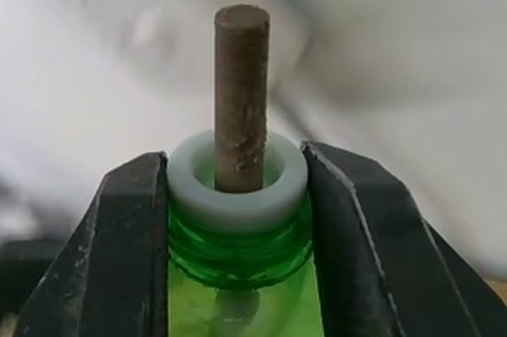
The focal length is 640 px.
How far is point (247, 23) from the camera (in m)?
0.081
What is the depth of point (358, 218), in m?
0.073
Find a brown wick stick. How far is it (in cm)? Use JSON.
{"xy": [241, 25], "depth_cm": 8.0}
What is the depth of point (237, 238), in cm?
8.8
